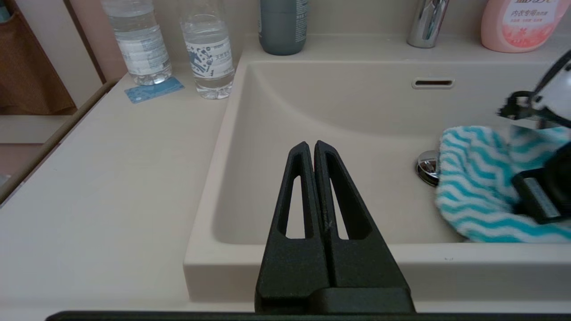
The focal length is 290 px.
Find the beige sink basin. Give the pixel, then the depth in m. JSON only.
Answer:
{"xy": [348, 129], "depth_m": 0.473}

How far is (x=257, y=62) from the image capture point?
426 mm

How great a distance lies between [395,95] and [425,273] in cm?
32.6

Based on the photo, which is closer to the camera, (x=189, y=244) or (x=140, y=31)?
(x=189, y=244)

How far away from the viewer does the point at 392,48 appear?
18.10 inches

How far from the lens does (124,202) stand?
298mm

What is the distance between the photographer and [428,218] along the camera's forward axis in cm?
36.1

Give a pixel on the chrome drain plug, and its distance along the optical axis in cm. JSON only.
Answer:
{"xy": [426, 165], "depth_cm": 41.4}

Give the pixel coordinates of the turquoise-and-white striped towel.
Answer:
(472, 195)

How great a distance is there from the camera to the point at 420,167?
0.414 m

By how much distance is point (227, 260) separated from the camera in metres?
0.186

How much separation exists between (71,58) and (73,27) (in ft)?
0.212

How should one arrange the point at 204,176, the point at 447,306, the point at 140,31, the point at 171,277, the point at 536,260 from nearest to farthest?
the point at 536,260 < the point at 447,306 < the point at 171,277 < the point at 204,176 < the point at 140,31

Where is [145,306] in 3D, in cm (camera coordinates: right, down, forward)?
(-11.1, 11.2, 22.4)

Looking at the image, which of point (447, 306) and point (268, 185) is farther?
point (268, 185)

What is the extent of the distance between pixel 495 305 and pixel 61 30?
2.309 ft

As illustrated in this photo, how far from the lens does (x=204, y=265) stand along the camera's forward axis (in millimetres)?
186

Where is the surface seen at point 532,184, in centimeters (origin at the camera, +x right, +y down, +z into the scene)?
(23.7, 1.9, 27.5)

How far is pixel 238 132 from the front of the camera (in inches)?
11.75

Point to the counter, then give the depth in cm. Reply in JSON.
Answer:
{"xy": [112, 178], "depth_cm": 32.2}

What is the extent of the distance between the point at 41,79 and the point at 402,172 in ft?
2.182
